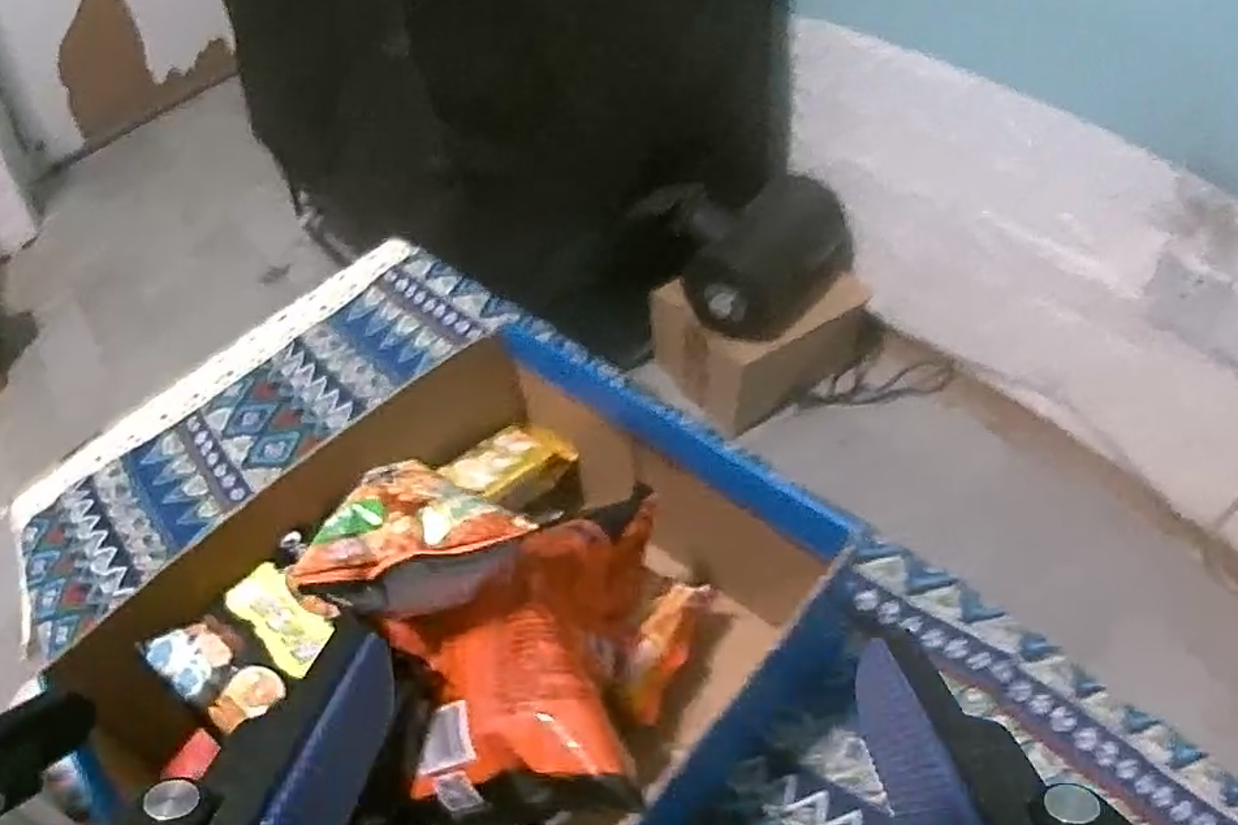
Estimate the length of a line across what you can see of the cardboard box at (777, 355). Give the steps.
True size ≈ 26.3 cm
Endpoints: (659, 361), (858, 351)
Size in pixels = √((858 − 659)² + (361 − 351)²) = 199 px
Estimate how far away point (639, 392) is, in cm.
37.5
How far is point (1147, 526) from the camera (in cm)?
82.4
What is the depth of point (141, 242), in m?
1.486
